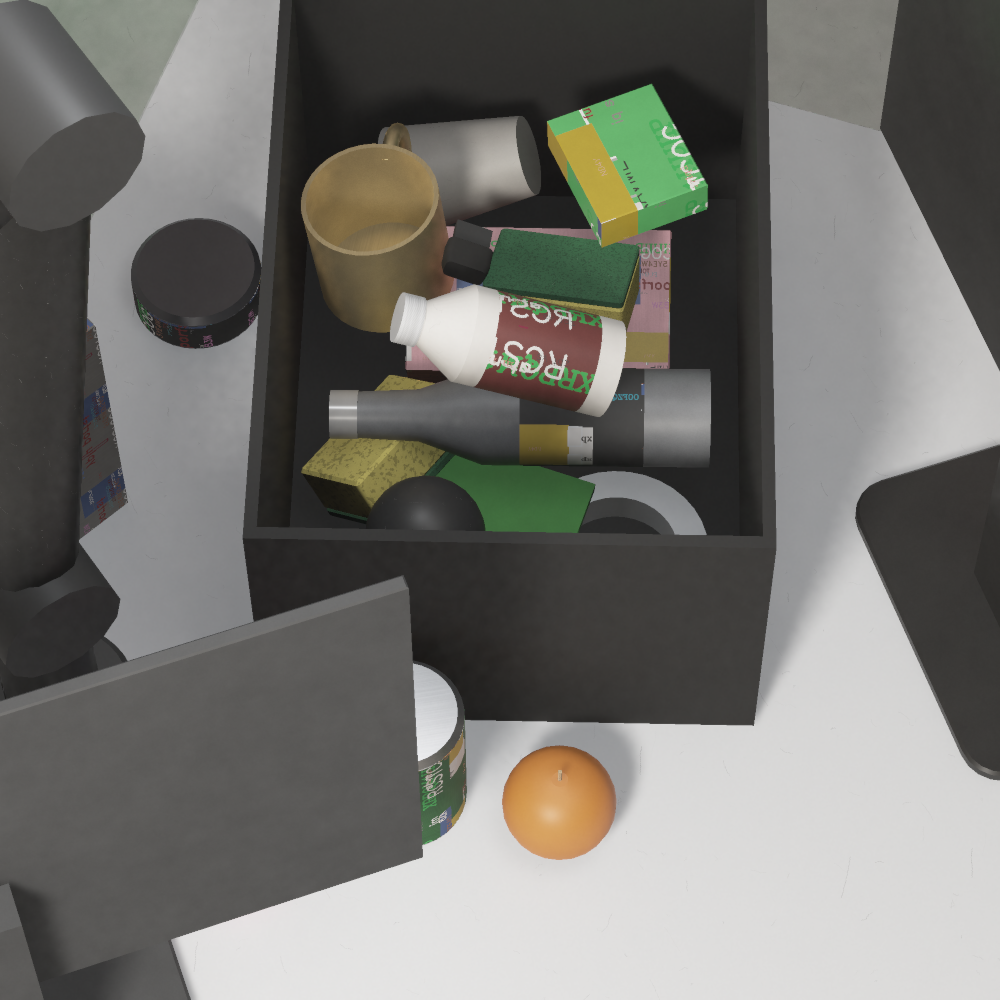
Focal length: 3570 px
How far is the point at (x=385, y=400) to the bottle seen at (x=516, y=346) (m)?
The estimated distance from the bottle seen at (x=516, y=346) to the point at (x=385, y=400) is 0.12 m.
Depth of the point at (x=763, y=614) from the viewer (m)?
The camera's distance to the point at (x=763, y=614) comes out to 2.07 m.
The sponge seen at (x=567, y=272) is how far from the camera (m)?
The sponge seen at (x=567, y=272) sits 2.18 m from the camera.
